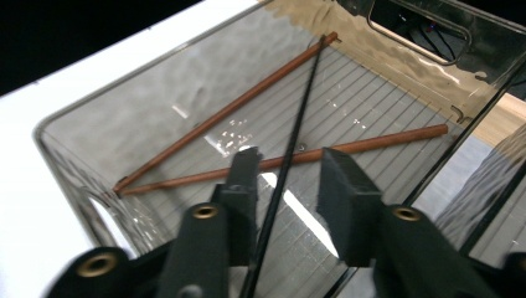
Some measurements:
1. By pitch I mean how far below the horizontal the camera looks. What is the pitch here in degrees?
Approximately 59 deg.
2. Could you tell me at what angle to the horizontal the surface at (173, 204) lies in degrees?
Approximately 0 deg.
